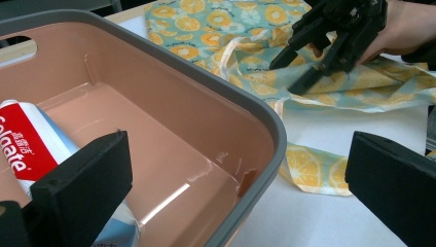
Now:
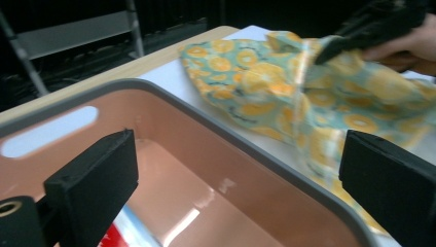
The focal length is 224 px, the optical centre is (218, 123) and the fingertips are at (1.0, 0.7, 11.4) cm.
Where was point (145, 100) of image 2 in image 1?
[92, 36]
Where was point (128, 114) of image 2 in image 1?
[73, 51]
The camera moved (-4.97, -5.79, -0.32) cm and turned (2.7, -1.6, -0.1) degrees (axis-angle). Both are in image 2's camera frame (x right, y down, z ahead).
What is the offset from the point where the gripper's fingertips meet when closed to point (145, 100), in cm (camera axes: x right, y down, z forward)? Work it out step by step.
Match in image 1: (92, 36)
Lens distortion: small
With the camera's turn undone = (92, 36) rotated by (-2.7, 1.6, 0.1) degrees = (102, 49)
Disparity in y = 49 - 100 = -51 px
Pixels from centre = 49 - 123 = -74 px
Depth = (focal length * move down - pixels from centre * move ahead) / disparity = (224 * (-5.79) - (-74) * (-0.32)) / (-51) = (-1296.96 - 23.68) / (-51) = -1320.64 / (-51) = 25.9 cm
Right of the camera = (x - centre x) * depth / focal length = (145 - 218) * 25.9 / 224 = -8.4 cm
Down from the camera = (y - centre y) * depth / focal length = (100 - 123) * 25.9 / 224 = -2.7 cm
From the fingertips = (right, down, depth) - fingertips = (-8.4, -2.7, 25.9) - (1.0, 0.7, 11.4) = (-9.4, -3.4, 14.5) cm
Between the fingers? no
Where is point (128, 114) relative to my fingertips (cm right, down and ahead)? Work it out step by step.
Match in image 1: (73, 51)
Lens distortion: small
With the camera's turn undone = (73, 51) rotated by (-2.7, 1.6, 0.1) degrees = (84, 63)
Disparity in y = 63 - 114 = -51 px
Pixels from centre = 63 - 123 = -60 px
Depth = (focal length * move down - pixels from centre * move ahead) / disparity = (224 * (-5.79) - (-60) * (-0.32)) / (-51) = (-1296.96 - 19.2) / (-51) = -1316.16 / (-51) = 25.8 cm
Right of the camera = (x - centre x) * depth / focal length = (128 - 218) * 25.8 / 224 = -10.4 cm
Down from the camera = (y - centre y) * depth / focal length = (114 - 123) * 25.8 / 224 = -1.0 cm
From the fingertips = (right, down, depth) - fingertips = (-10.4, -1.0, 25.8) - (1.0, 0.7, 11.4) = (-11.4, -1.7, 14.4) cm
Between the fingers? no
